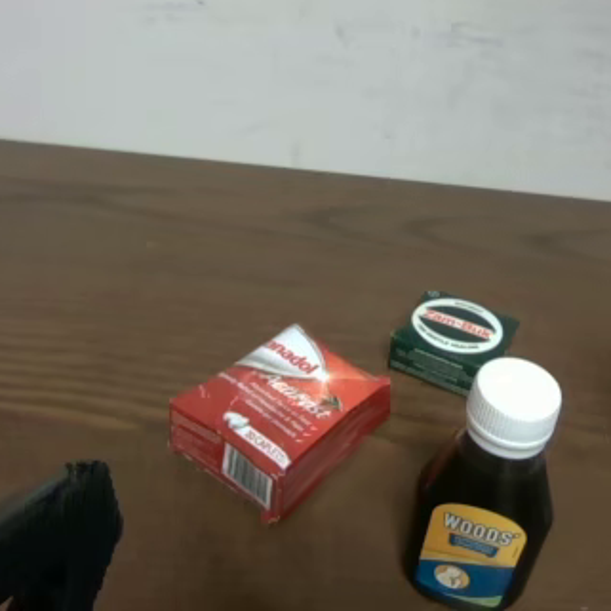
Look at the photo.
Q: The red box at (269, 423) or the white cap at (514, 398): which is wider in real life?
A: red box
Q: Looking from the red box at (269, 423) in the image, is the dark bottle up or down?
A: down
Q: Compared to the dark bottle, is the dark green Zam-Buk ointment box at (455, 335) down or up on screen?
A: up
